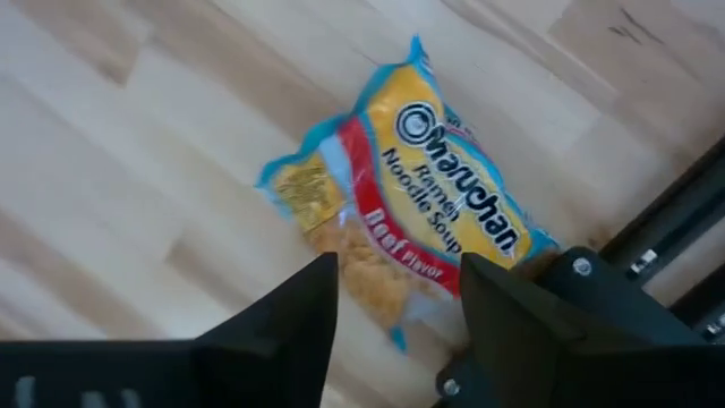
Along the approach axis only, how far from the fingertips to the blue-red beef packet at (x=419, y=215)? That'd be 3 inches.
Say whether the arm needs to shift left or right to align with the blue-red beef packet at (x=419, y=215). Should be right.
